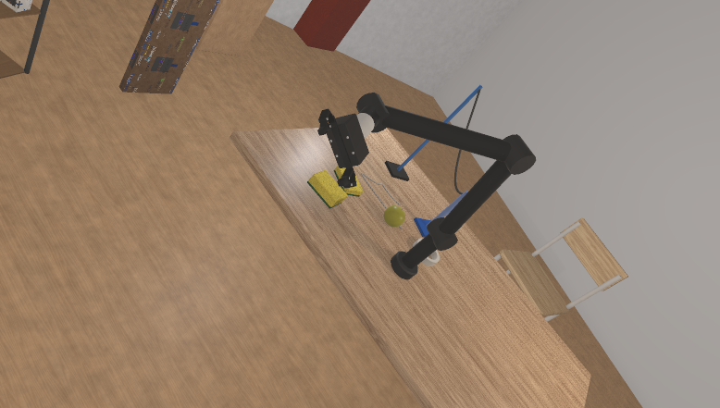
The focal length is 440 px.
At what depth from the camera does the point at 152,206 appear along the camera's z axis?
184.6 centimetres

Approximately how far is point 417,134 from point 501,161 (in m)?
0.208

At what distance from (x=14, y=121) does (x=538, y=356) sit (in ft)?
6.949

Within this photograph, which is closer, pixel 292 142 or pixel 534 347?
pixel 292 142

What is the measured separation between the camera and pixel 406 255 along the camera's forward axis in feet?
4.276

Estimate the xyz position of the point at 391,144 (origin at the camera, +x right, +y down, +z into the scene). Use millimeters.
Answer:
(137, -254, 1896)

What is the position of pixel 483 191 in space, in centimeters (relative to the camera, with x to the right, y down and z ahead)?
(30.8, -3.0, 110.4)

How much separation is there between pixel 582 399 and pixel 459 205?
91.7cm

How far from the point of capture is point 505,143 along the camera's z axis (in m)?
1.028

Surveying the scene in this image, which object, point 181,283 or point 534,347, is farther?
point 181,283

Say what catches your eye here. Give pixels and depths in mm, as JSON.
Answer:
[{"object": "sponge", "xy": [327, 189], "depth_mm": 1297}]

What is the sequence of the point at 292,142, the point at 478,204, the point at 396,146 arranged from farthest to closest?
1. the point at 396,146
2. the point at 292,142
3. the point at 478,204

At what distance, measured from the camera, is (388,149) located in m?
1.842

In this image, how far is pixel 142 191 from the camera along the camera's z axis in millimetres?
1861

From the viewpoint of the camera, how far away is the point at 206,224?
77.50 inches

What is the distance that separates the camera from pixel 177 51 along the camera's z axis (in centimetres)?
217.0

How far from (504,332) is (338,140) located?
97.9 centimetres

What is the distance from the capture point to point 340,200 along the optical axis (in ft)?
4.305
